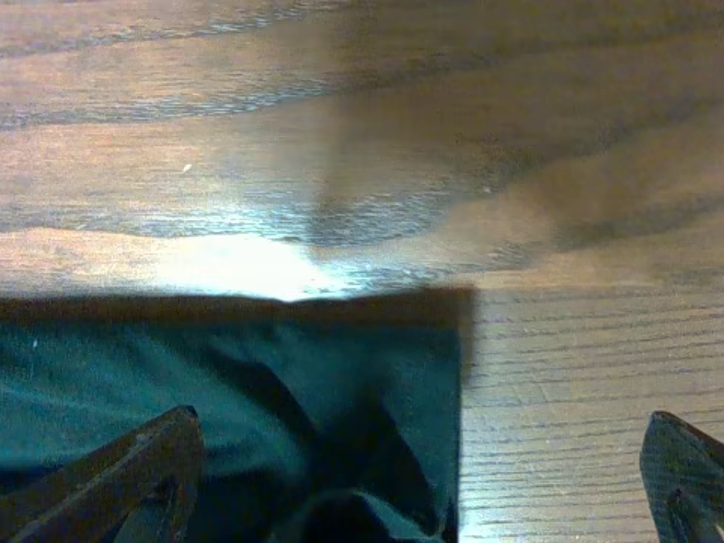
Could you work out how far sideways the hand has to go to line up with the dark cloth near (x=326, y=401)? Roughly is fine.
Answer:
The TCP must translate sideways to align with the dark cloth near (x=326, y=401), by 1 inch to the left.
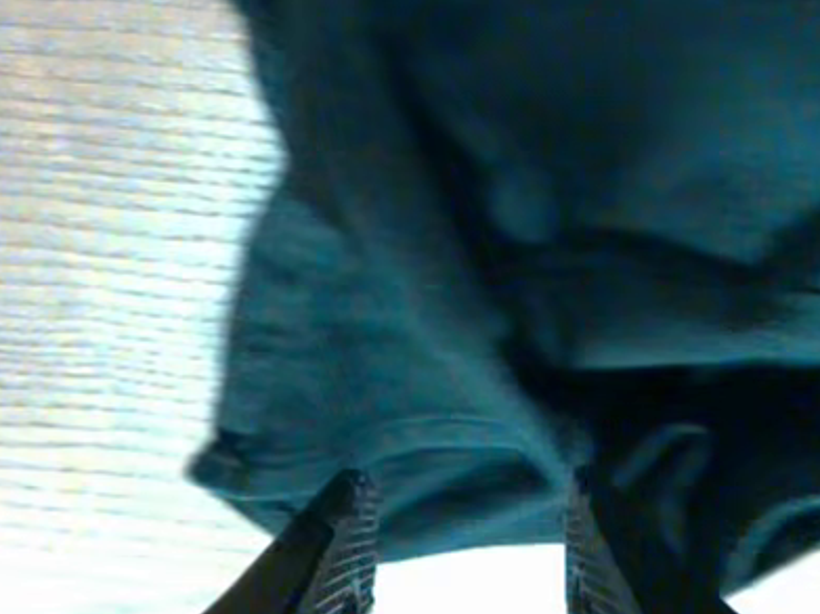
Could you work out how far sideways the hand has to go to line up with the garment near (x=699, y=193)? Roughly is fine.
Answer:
The TCP must translate sideways to align with the garment near (x=699, y=193), by 2 inches to the right.
